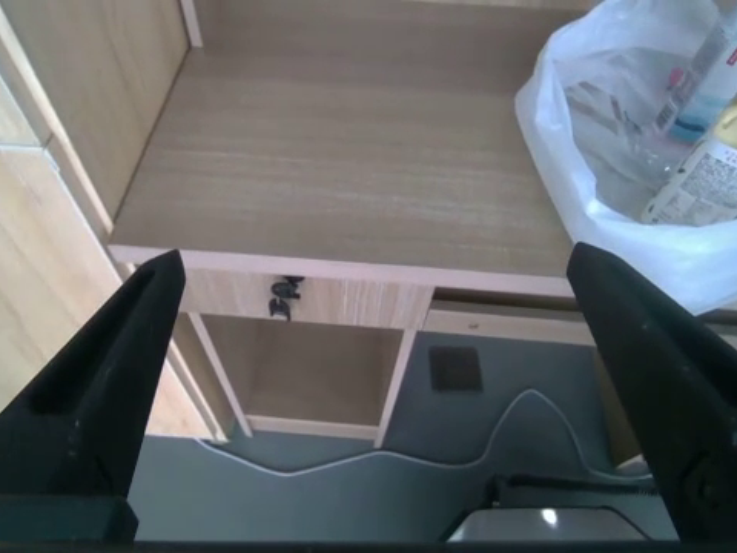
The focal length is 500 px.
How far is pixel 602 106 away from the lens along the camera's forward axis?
582 mm

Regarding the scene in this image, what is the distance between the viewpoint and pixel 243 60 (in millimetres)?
598

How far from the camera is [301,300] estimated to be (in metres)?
0.512

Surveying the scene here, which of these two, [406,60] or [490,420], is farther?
[490,420]

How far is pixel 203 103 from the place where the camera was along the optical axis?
549 mm

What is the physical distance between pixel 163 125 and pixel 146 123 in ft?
0.073

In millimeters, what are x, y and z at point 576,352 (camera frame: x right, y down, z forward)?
(459, 172, 1184)

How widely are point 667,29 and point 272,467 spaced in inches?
35.14

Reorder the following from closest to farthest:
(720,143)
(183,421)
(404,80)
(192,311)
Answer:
(720,143) → (192,311) → (404,80) → (183,421)

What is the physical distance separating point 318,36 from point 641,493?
98.8 cm

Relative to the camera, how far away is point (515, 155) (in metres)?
0.537

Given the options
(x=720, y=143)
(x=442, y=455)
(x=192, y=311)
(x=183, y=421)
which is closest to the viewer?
(x=720, y=143)

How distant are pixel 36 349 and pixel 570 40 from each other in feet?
2.353

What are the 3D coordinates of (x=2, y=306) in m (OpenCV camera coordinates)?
(-0.417, 0.034, 0.543)

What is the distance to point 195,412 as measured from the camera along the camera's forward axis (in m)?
0.794

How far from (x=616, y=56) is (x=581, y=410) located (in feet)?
2.486

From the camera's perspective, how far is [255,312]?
53.0 centimetres

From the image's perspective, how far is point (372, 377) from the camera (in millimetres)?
986

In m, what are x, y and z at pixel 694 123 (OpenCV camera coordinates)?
(0.319, -0.150, 0.535)

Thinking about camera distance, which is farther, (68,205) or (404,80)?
(404,80)

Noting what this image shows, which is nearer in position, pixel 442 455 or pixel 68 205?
pixel 68 205

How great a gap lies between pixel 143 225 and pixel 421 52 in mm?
396

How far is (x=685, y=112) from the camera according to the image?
21.07 inches
